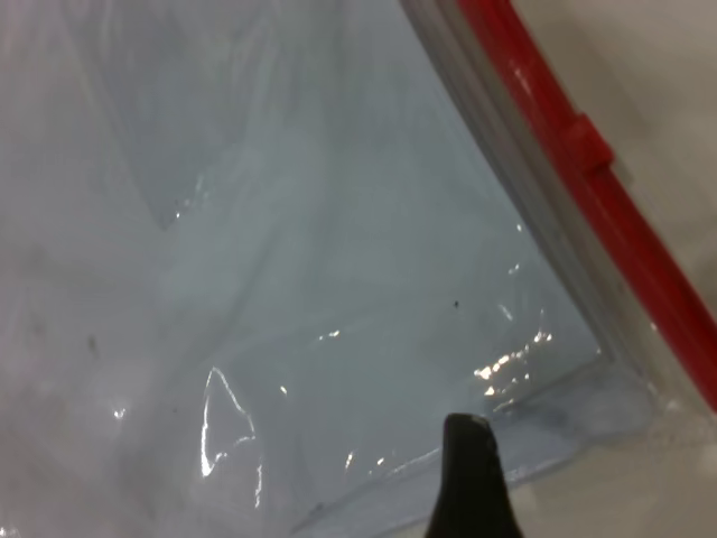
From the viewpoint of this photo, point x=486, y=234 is 17 cm away.
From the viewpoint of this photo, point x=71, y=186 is 23 cm away.
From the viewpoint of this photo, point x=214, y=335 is 21 cm away.
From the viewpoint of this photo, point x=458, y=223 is 18 cm away.
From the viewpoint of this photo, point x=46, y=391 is 23 cm away.
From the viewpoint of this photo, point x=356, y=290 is 19 cm away.
